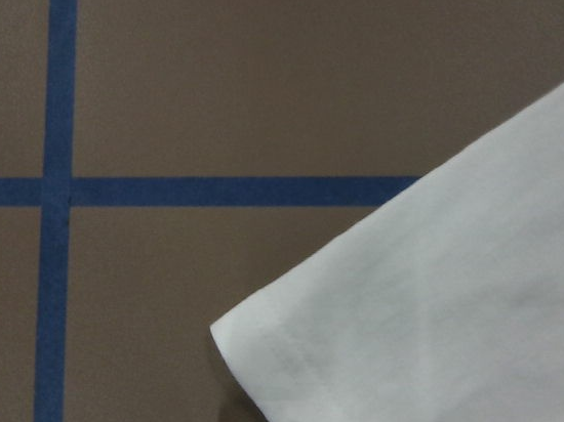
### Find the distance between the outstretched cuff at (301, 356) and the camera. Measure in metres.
0.153 metres

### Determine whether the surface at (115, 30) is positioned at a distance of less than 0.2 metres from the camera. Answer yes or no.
Yes

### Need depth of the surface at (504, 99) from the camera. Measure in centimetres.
15.6 centimetres

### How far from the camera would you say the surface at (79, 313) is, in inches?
6.2 inches

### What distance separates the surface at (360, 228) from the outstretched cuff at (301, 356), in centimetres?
4.5 centimetres

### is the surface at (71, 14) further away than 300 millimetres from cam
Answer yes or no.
No

